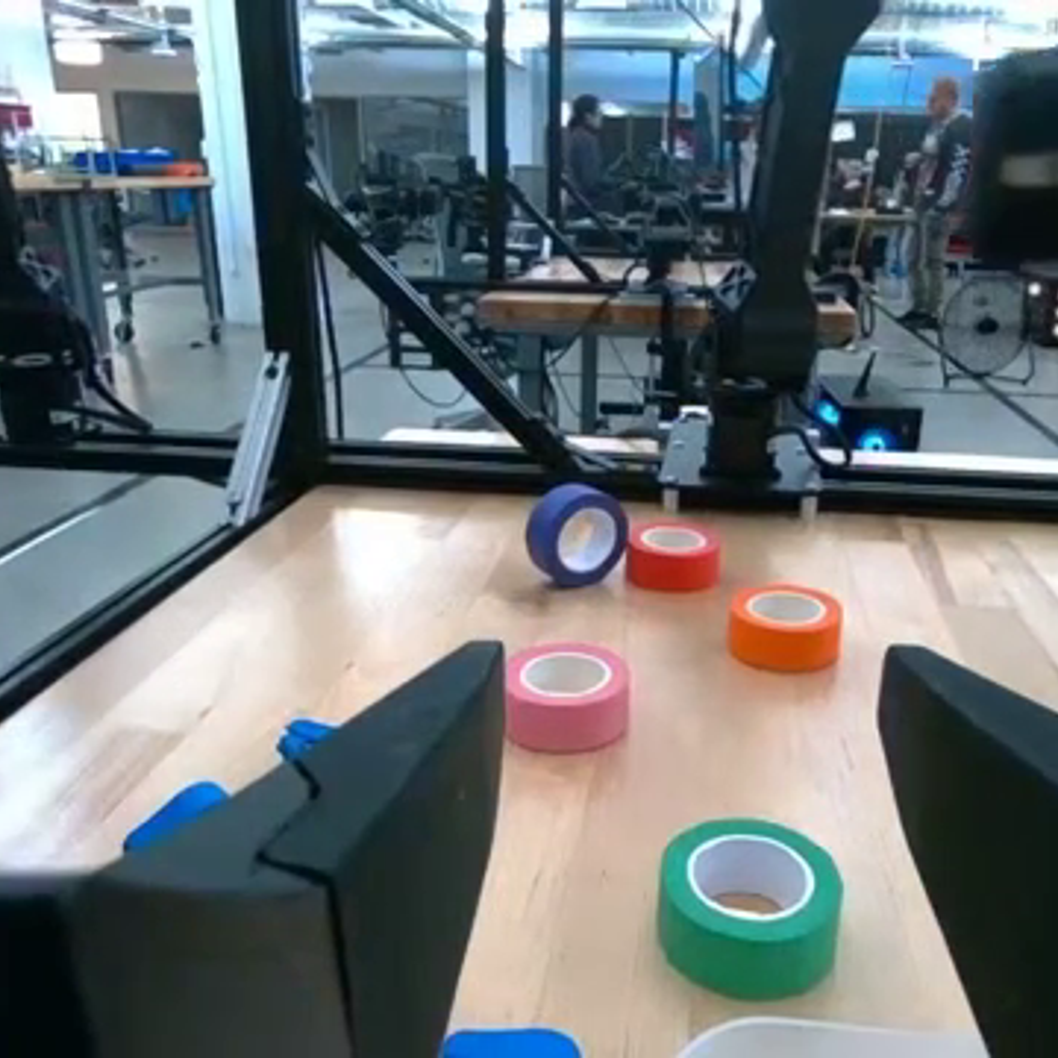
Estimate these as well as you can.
The gripper's maximum opening is 11 centimetres. Is the blue roll at (577, 562) too wide to go between the fingers? (yes/no)
=> no
Tell me the move, in the camera's own directions (left/right, up/down, forward/back), that brings the blue roll at (577, 562) to where the red tape roll at (674, 556) is. [cm] Round it.
=> 6 centimetres right, 0 centimetres up, 0 centimetres back
